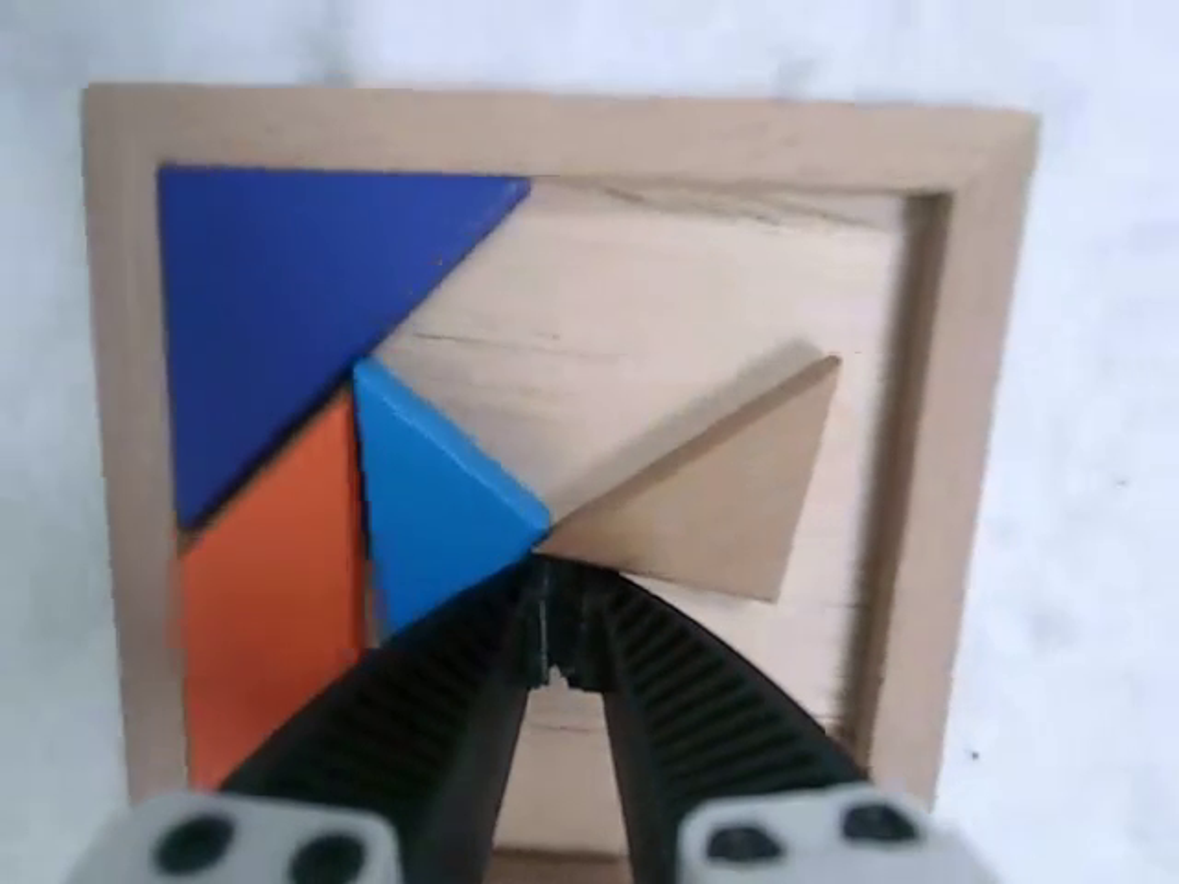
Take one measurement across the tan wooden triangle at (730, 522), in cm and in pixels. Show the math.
Real span ≈ 2.6 cm
Edges: (683, 446), (776, 594)
Span in the image = √((776 − 683)² + (594 − 446)²) = 175 px
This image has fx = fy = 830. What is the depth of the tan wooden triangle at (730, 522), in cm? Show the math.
Distance = focal length × real span ÷ span in the image = 830 × 2.6 ÷ 175 = 12.3 cm
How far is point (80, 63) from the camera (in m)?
0.11
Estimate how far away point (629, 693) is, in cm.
9.7
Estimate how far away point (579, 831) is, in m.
0.14
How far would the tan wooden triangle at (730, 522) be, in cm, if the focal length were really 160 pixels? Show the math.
Distance = focal length × real span ÷ span in the image = 160 × 2.6 ÷ 175 = 2.4 cm
